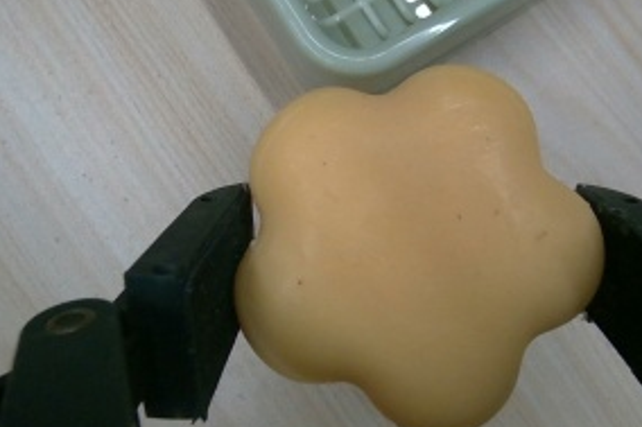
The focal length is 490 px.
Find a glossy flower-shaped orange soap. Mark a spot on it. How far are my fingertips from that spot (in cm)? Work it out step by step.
Where the fingertips would meet: at (406, 213), depth ≈ 11.2 cm
Glossy flower-shaped orange soap: at (423, 258), depth ≈ 7.5 cm
Forward = object depth − fingertip depth = 7.5 − 11.2 = -3.7 cm
Right of the fingertips ≈ 0.0 cm
Down from the fingertips ≈ 0.5 cm
Straight-line distance = √(forward² + right² + down²) = √((-3.7)² + 0.0² + 0.5²) = 3.7 cm
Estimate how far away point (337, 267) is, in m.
0.074
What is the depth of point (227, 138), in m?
0.161
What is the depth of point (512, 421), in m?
0.163
